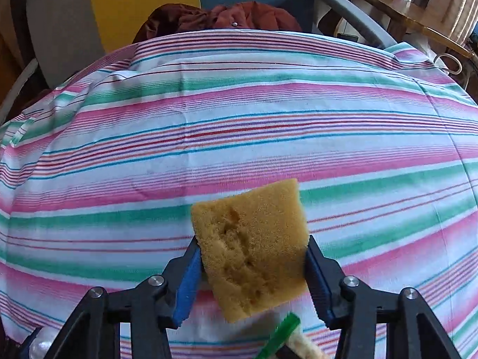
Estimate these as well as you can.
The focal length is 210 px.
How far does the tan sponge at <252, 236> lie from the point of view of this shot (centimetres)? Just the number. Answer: 10.5
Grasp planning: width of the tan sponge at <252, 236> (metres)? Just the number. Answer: 0.055
